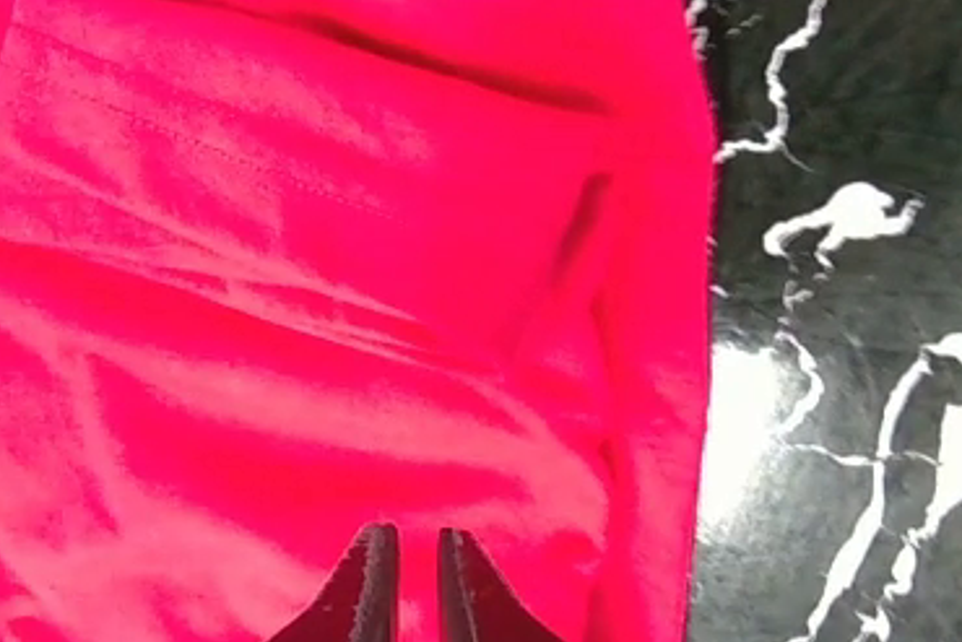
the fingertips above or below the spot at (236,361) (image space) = below
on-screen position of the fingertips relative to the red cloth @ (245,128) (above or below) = below
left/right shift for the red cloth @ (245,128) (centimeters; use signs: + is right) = -3
